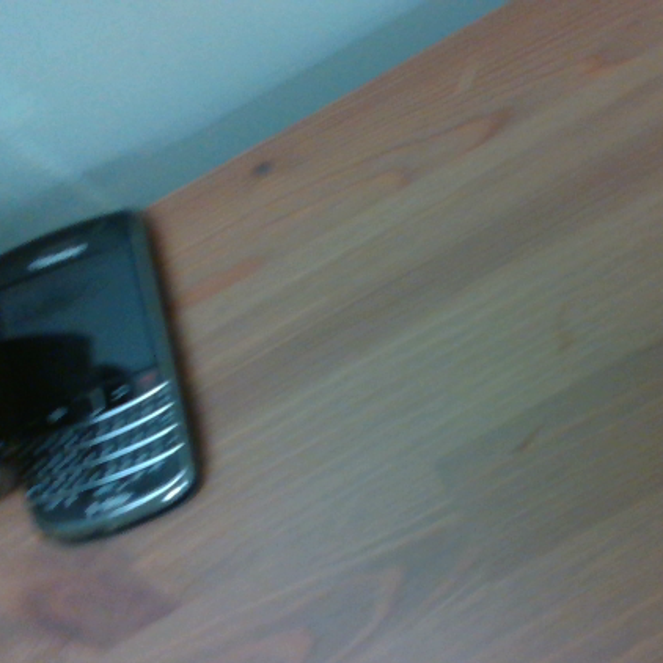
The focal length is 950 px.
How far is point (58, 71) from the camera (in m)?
0.378
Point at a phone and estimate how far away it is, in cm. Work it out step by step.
Location: (99, 432)
Endpoints: (54, 233), (121, 527)
Apparent span = √((121 - 54)² + (527 - 233)²) = 302 px
Physical span ≈ 13.2 cm
Distance from the camera = focal length · physical span / apparent span = 950 · 13.2 / 302 = 41.5 cm
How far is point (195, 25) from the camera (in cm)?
38.3
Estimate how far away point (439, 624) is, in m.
0.362
